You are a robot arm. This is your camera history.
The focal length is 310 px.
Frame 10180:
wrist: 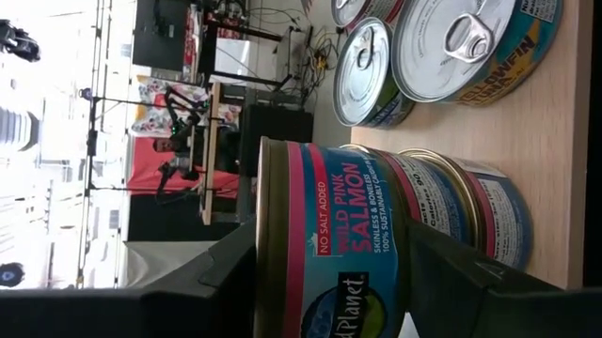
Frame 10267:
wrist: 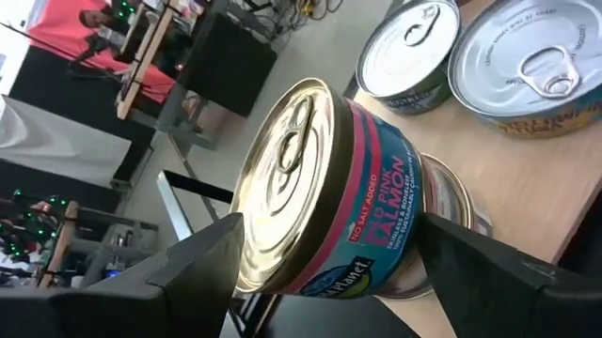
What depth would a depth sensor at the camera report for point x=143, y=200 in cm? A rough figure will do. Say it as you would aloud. Four hundred five centimetres
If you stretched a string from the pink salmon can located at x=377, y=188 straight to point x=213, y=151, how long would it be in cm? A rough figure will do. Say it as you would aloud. Two hundred eighty-six centimetres
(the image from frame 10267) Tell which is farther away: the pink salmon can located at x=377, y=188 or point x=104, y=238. Point x=104, y=238
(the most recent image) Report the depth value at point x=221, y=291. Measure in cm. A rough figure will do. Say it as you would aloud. Eight centimetres
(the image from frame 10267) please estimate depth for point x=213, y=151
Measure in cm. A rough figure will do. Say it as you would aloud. Two hundred eighty-two centimetres
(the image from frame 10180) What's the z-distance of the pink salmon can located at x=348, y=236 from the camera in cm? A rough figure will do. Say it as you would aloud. Eight centimetres
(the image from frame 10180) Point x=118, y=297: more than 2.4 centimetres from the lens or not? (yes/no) Yes
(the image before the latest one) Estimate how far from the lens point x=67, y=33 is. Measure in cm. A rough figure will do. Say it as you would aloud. Three hundred sixty centimetres
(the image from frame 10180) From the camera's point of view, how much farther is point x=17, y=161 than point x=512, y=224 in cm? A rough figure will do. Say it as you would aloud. Three hundred twenty-five centimetres
